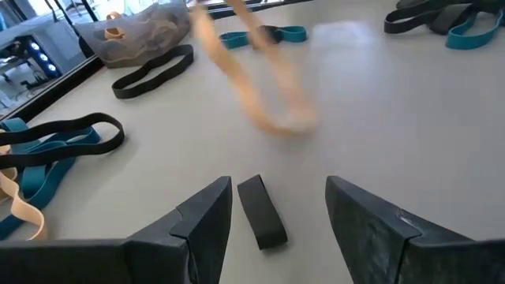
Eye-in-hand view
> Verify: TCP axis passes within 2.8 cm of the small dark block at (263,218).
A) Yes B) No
B
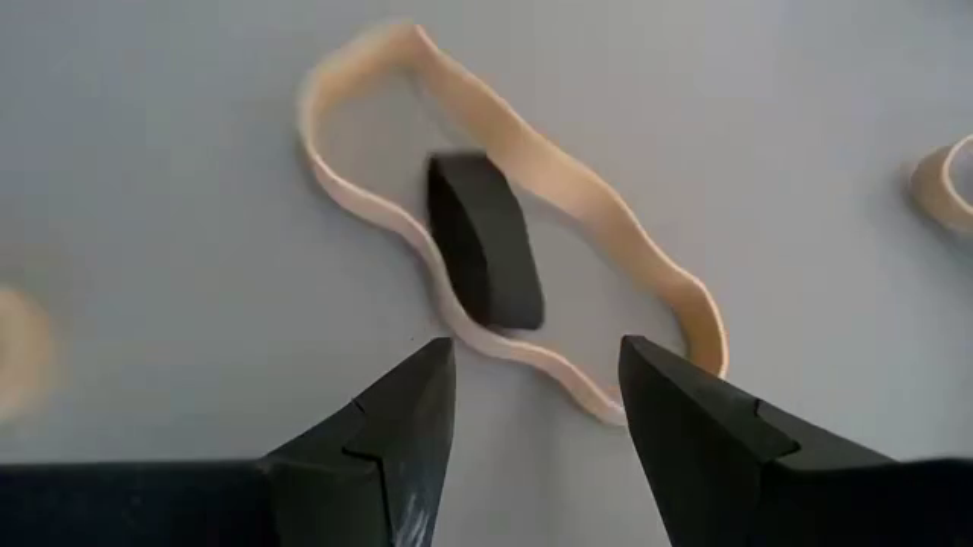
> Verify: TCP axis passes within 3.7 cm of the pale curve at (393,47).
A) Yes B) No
B
